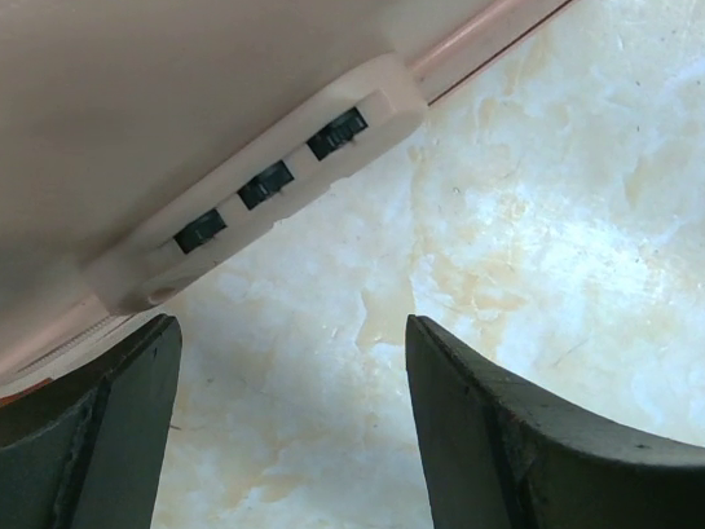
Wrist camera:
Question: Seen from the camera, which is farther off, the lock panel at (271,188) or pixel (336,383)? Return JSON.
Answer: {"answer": "pixel (336,383)"}

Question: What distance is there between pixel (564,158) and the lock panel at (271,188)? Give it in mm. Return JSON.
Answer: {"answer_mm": 189}

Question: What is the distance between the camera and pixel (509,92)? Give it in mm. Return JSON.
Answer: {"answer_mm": 252}

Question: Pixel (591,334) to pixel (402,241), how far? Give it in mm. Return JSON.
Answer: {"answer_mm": 95}

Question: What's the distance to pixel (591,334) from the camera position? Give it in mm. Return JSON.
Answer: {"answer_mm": 268}

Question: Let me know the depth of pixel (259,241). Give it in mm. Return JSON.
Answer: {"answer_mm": 277}

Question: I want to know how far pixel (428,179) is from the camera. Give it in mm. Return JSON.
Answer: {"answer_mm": 262}

